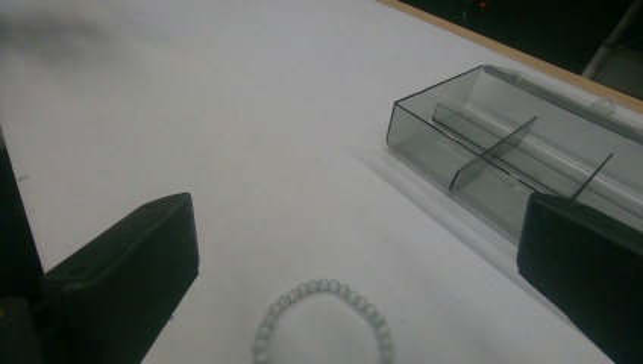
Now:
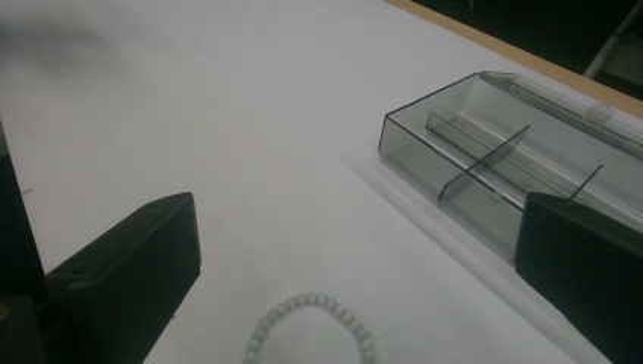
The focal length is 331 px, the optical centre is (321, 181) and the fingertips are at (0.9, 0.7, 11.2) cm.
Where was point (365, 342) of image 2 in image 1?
[382, 329]
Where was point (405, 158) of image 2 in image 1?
[414, 148]
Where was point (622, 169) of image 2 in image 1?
[633, 157]
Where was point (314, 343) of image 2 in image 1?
[328, 330]
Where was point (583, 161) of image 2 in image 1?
[591, 153]
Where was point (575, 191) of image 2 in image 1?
[585, 182]
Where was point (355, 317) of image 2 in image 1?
[370, 304]
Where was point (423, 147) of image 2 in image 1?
[434, 134]
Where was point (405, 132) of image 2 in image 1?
[416, 119]
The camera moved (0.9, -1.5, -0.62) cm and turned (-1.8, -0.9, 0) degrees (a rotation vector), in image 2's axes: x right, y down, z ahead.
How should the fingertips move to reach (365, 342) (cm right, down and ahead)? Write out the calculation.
Same point in image 1: (382, 329)
Lens distortion: small
With the camera's turn undone = (382, 329) rotated by (1.8, 0.9, 0) degrees = (387, 317)
Disparity in y = 317 - 342 = -25 px
Pixels from centre = 317 - 181 = 136 px
Depth = (focal length × move down - pixels from centre × move ahead) / disparity = (331 × (-1.5) - 136 × (-0.62)) / (-25) = (-496.5 - (-84.32)) / (-25) = -412.18 / (-25) = 16.5 cm
Right of the camera = (x - centre x) × depth / focal length = (365 - 321) × 16.5 / 331 = 2.2 cm
Down from the camera = (y - centre y) × depth / focal length = (342 - 181) × 16.5 / 331 = 8.0 cm
From the fingertips = (right, down, depth) - fingertips = (2.2, 8.0, 16.5) - (0.9, 0.7, 11.2) = (1.3, 7.3, 5.3) cm
Between the fingers? no
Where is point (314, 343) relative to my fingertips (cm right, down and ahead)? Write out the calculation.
Same point in image 1: (328, 330)
Lens distortion: small
With the camera's turn undone = (328, 330) rotated by (1.8, 0.9, 0) degrees = (333, 318)
Disparity in y = 318 - 343 = -25 px
Pixels from centre = 318 - 181 = 137 px
Depth = (focal length × move down - pixels from centre × move ahead) / disparity = (331 × (-1.5) - 137 × (-0.62)) / (-25) = (-496.5 - (-84.94)) / (-25) = -411.56 / (-25) = 16.5 cm
Right of the camera = (x - centre x) × depth / focal length = (314 - 321) × 16.5 / 331 = -0.3 cm
Down from the camera = (y - centre y) × depth / focal length = (343 - 181) × 16.5 / 331 = 8.1 cm
From the fingertips = (right, down, depth) - fingertips = (-0.3, 8.1, 16.5) - (0.9, 0.7, 11.2) = (-1.2, 7.4, 5.3) cm
Between the fingers? no
